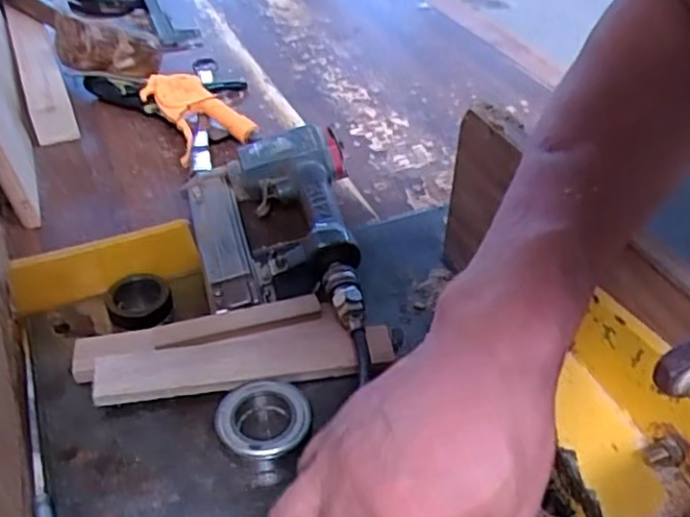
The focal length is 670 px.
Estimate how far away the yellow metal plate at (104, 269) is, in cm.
49.3
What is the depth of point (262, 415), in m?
0.416
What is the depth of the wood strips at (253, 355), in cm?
46.5
